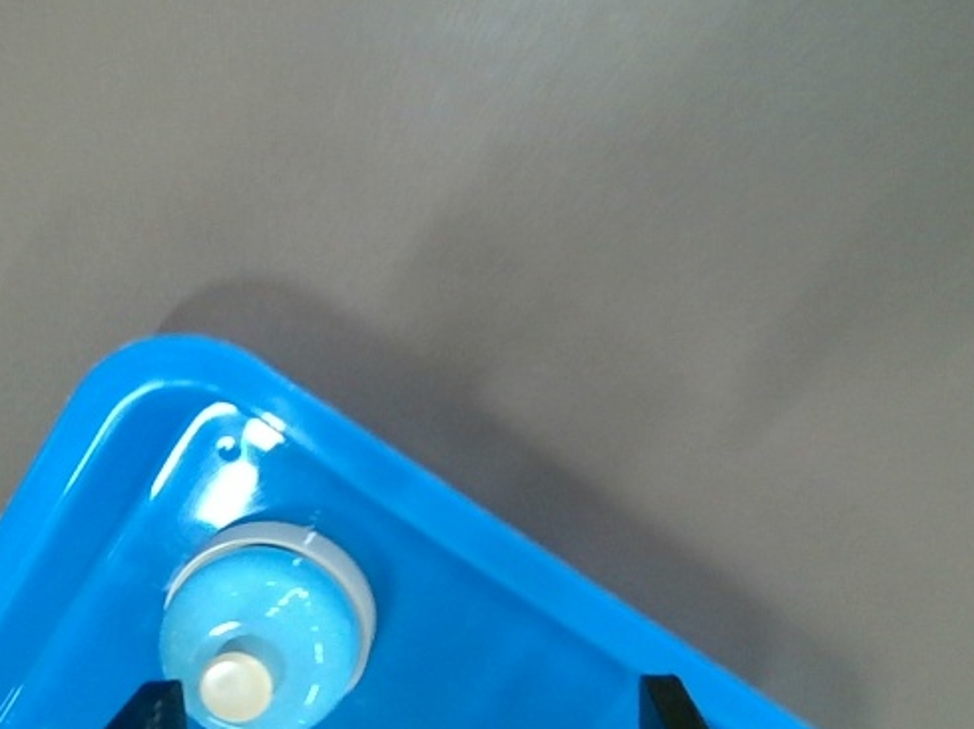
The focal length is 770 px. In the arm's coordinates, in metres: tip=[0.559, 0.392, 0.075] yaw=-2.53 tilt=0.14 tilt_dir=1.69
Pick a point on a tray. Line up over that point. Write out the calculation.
Tray: at (479, 530)
Going straight down, the gripper lands at: (442, 541)
Offset right in the picture ~ 0.012 m
Offset up in the picture ~ 0.017 m
Picture right, in the arm's axes = (cos(yaw), sin(yaw)) = (cos(-2.53), sin(-2.53)) = (-0.819, -0.574)
Picture up, in the arm's axes = (-sin(yaw), cos(yaw)) = (0.574, -0.819)
Move = offset right * picture right + offset up * picture up = 0.012 * (-0.819, -0.574) + 0.017 * (0.574, -0.819) = (0.000, -0.021) m
New position = tip + move = (0.559, 0.392) + (0.000, -0.021) = (0.559, 0.371) m
Distance to move = sqrt(0.000**2 + (-0.021)**2) = 0.021 m
Lined up before moving (within 0.02 m)? 0.021 >= 0.02, so no
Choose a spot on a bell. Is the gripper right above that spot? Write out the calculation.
Bell: at (263, 636)
Going straight down, the gripper lands at: (442, 541)
Offset right in the picture ~ -0.047 m
Offset up in the picture ~ -0.012 m
Picture right, in the arm's axes = (cos(yaw), sin(yaw)) = (cos(-2.53), sin(-2.53)) = (-0.819, -0.574)
Picture up, in the arm's axes = (-sin(yaw), cos(yaw)) = (0.574, -0.819)
Move = offset right * picture right + offset up * picture up = -0.047 * (-0.819, -0.574) + (-0.012) * (0.574, -0.819) = (0.032, 0.037) m
New position = tip + move = (0.559, 0.392) + (0.032, 0.037) = (0.591, 0.429) m
Distance to move = sqrt(0.032**2 + 0.037**2) = 0.049 m
Lined up (within 0.02 m)? 0.049 >= 0.02, so no
